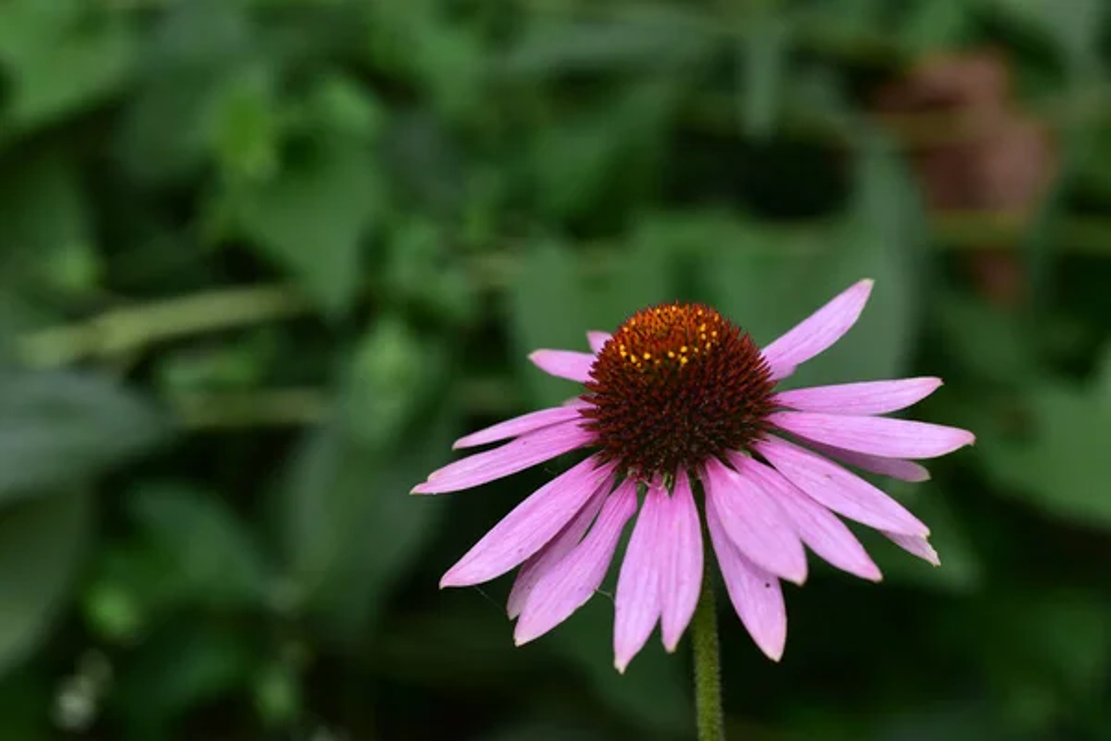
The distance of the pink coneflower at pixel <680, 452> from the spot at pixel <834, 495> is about 0.04 m.
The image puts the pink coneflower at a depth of 0.39 m.
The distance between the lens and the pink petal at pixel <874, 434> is 0.37 m.
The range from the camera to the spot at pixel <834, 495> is 0.36 m.
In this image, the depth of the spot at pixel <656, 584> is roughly 0.35 m.
